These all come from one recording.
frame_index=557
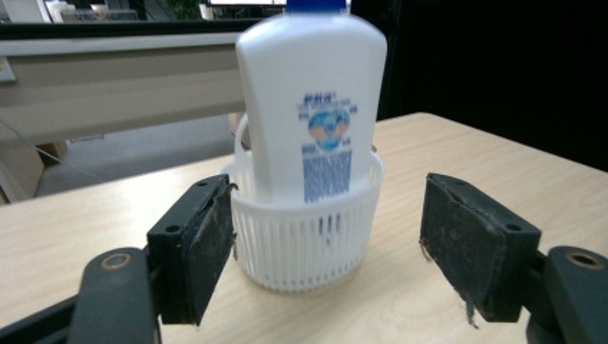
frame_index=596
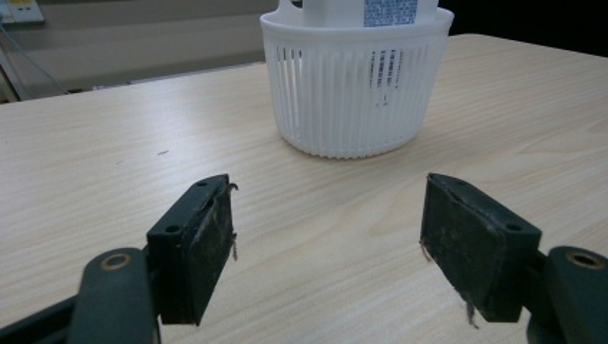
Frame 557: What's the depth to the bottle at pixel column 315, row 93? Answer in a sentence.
The distance from the camera to the bottle at pixel column 315, row 93 is 19.2 centimeters.

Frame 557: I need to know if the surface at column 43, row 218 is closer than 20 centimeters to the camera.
No.

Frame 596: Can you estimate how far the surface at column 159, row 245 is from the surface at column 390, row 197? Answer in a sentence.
The surface at column 390, row 197 and the surface at column 159, row 245 sit about 17.9 centimeters from each other.

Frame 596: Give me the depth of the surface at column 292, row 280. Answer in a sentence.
Measured from the camera, the surface at column 292, row 280 is 16.3 centimeters away.

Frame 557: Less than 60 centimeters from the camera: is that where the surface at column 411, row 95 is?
No.

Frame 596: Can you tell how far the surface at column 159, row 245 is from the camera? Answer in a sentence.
The camera is separated from the surface at column 159, row 245 by 6.7 centimeters.

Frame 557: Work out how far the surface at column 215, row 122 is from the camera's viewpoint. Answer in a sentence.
The image puts the surface at column 215, row 122 at a depth of 252.7 centimeters.

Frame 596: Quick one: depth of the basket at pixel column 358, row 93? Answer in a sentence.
The range from the camera to the basket at pixel column 358, row 93 is 21.0 centimeters.

